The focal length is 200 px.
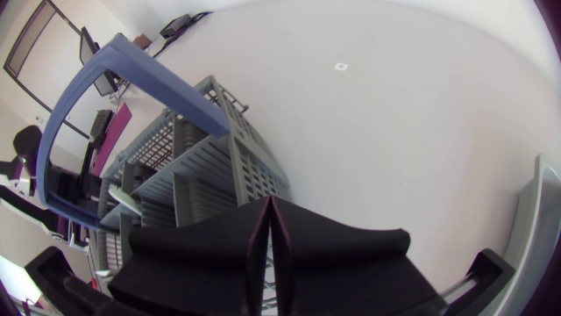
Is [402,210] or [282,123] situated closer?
[402,210]

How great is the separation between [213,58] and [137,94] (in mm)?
437

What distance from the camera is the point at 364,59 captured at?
0.260 meters

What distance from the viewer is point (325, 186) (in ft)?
0.669

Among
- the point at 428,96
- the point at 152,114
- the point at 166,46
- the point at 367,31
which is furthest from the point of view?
the point at 166,46

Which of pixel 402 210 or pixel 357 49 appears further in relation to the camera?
pixel 357 49

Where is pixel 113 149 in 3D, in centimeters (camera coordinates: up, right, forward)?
(-0.6, -54.7, 52.7)

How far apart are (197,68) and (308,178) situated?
1.392 feet

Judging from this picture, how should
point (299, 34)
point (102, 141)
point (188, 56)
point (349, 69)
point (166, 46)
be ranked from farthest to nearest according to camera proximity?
point (166, 46) → point (102, 141) → point (188, 56) → point (299, 34) → point (349, 69)

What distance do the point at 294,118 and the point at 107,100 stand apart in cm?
147.2

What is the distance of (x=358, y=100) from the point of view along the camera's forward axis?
23.4 cm

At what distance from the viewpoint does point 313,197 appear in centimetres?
20.4

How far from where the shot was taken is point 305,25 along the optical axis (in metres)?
0.362

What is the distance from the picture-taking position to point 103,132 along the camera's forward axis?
2.166ft

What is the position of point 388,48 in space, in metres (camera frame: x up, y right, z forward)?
(0.158, 0.185, 0.250)

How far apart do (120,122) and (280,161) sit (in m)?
0.700

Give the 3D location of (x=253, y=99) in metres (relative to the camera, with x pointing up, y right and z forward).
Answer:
(0.077, -0.030, 0.313)

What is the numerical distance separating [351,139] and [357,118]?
0.030 meters

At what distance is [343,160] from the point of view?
20.9 cm

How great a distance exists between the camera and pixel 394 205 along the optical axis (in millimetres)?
163

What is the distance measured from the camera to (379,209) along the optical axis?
16.9 cm

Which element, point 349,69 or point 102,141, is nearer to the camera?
point 349,69

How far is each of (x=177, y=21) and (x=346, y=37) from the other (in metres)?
0.903
